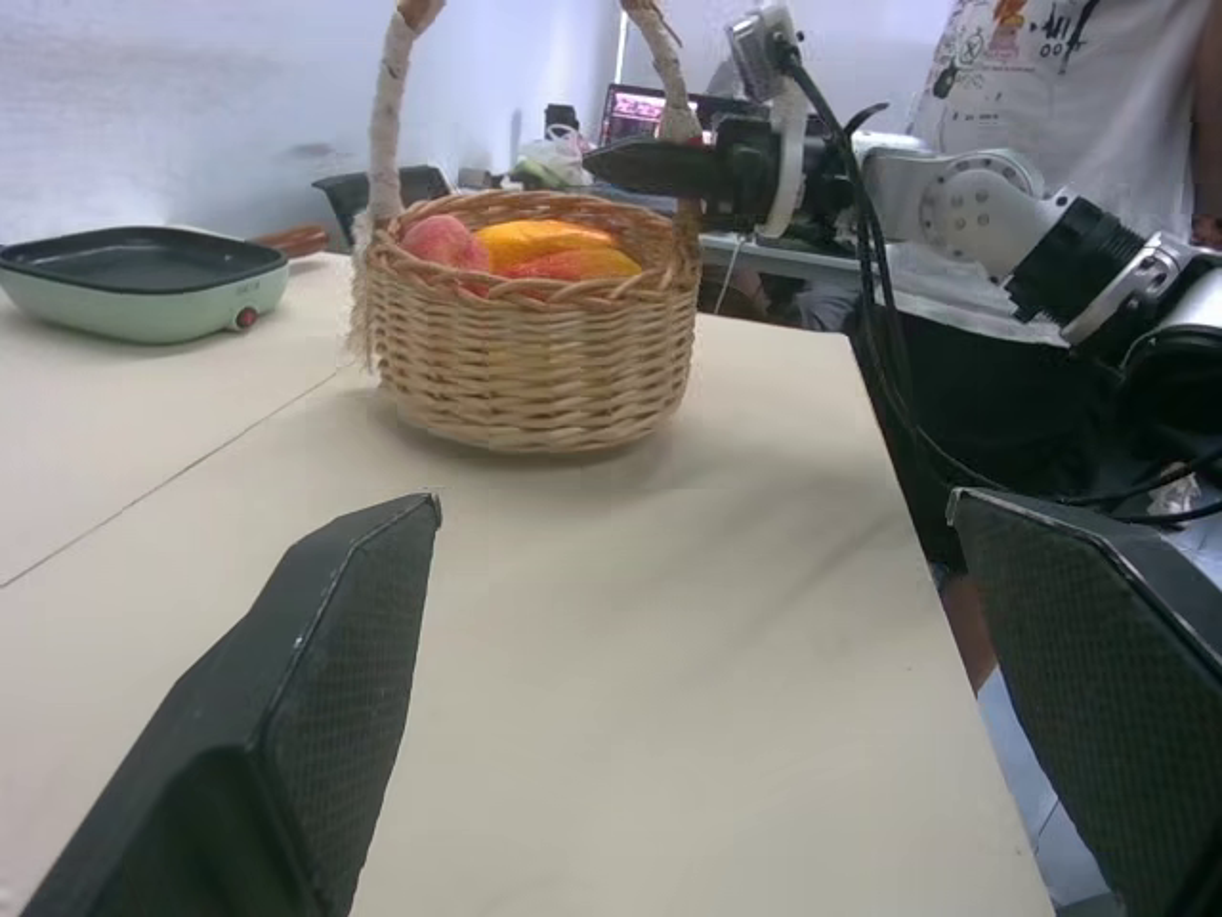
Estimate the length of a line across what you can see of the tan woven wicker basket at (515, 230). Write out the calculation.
True span ≈ 17.9 cm
Opposite edges: (369, 214), (698, 251)
Span in pixels = sqrt((698 - 369)^2 + (251 - 214)^2) = 331 px
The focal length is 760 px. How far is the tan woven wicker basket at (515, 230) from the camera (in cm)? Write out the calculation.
Depth = focal length * true span / span in pixels = 760 * 17.9 / 331 = 41.1 cm
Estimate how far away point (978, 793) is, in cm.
26.7
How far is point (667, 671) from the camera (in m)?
0.297
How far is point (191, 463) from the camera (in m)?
0.387
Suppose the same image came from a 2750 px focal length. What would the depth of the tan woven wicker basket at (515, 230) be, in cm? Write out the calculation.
Depth = focal length * true span / span in pixels = 2750 * 17.9 / 331 = 148.7 cm
